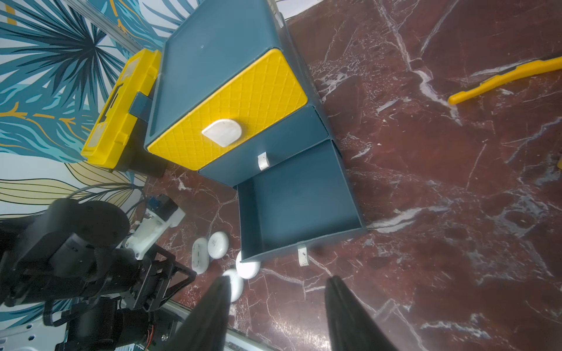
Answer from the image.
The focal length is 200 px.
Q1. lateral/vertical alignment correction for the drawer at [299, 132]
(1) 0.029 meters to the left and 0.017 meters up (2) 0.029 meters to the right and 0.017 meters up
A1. 2

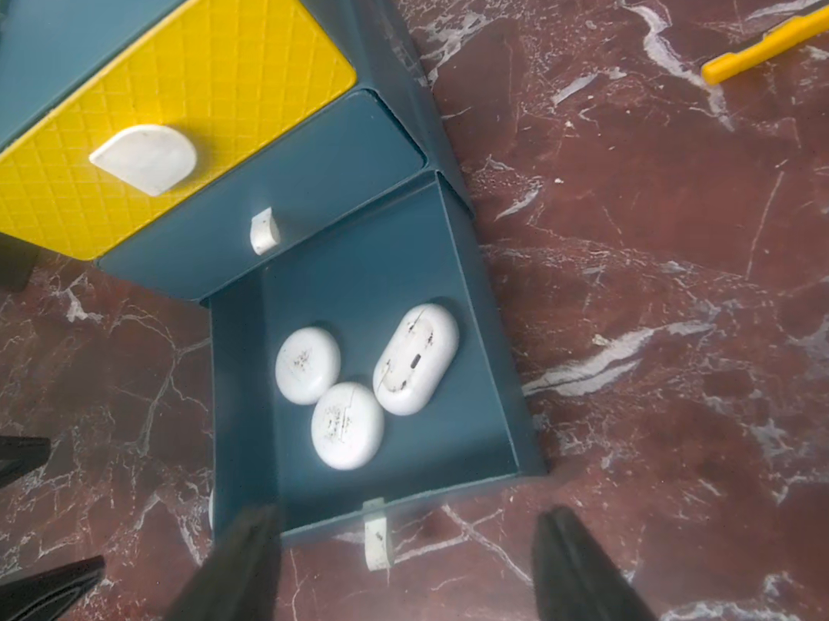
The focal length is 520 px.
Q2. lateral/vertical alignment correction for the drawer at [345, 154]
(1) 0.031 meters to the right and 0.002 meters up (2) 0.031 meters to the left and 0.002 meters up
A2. 2

